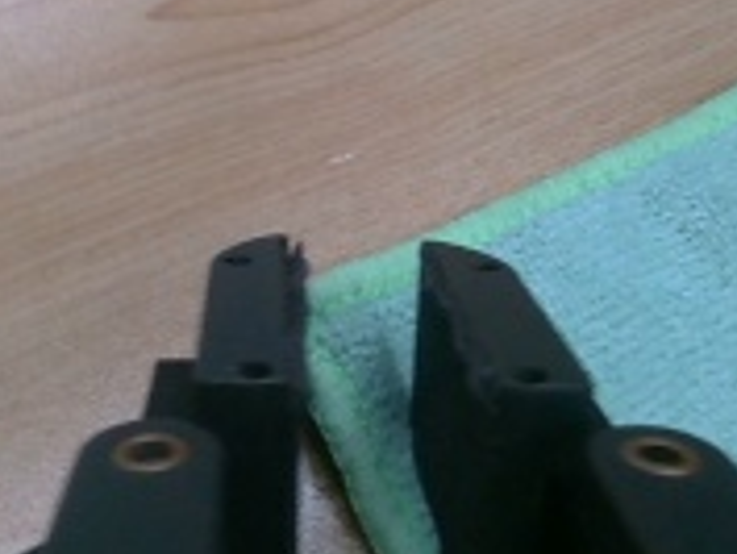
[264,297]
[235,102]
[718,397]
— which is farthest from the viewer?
[235,102]

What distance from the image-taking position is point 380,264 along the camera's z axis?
4.77 inches

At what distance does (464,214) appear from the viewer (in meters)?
0.133

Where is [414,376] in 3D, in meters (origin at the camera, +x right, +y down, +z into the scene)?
(0.005, 0.011, 0.101)

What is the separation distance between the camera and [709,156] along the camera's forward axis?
5.83 inches

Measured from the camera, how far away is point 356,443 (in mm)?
99

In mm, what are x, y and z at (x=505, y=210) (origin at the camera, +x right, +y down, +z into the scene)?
(20, -9, 134)

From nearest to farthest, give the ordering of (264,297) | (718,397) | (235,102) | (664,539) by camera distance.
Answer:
1. (664,539)
2. (264,297)
3. (718,397)
4. (235,102)

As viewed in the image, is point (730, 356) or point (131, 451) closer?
point (131, 451)

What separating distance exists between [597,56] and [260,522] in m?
0.109

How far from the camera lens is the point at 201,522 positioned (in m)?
0.062

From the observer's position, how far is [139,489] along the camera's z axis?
0.215 feet

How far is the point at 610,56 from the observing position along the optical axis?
0.516 ft

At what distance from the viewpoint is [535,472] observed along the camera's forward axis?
0.077 meters

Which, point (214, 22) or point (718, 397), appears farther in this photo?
point (214, 22)

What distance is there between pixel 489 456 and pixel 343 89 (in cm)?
7.9

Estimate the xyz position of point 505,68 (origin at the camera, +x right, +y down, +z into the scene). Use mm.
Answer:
(22, -33, 151)

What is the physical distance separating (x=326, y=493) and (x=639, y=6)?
11.1cm

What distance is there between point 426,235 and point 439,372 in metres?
0.042

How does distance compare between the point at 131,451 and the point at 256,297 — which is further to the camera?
the point at 256,297

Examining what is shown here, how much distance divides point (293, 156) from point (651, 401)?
59mm

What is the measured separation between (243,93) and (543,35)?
5.4cm

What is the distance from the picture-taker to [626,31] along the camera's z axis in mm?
161
